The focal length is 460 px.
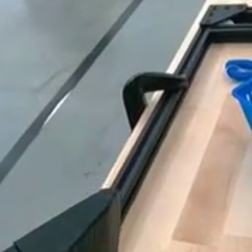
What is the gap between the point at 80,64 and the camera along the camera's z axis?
247.9cm

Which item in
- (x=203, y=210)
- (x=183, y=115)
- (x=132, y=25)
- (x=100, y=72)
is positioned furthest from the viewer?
(x=132, y=25)

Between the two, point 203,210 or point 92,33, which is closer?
point 203,210

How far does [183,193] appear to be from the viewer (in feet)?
1.47

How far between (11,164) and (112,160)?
0.45m

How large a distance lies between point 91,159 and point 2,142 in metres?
0.49

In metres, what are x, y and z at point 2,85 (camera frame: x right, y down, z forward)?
(-0.643, -0.213, 2.515)

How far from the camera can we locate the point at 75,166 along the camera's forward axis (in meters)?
1.87

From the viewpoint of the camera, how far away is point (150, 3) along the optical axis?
2.84 m

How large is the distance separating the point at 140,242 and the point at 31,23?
2793mm

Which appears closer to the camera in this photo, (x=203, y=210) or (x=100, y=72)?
(x=203, y=210)

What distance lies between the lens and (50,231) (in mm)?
82

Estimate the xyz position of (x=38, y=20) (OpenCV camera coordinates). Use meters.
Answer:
(-0.551, -0.681, 3.046)

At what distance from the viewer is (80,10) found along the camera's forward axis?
9.879ft

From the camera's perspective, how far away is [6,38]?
116.43 inches

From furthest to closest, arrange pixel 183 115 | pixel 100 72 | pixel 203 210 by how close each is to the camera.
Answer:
pixel 100 72, pixel 183 115, pixel 203 210

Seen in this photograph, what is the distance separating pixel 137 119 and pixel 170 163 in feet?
0.39

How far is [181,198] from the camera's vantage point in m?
0.44

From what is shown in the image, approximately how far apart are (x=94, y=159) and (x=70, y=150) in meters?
0.14

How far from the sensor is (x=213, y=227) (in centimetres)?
40.5

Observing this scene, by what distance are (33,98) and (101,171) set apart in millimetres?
712

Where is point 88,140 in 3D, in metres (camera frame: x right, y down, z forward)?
(-0.152, 0.063, 1.975)

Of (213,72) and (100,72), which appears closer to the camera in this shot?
(213,72)
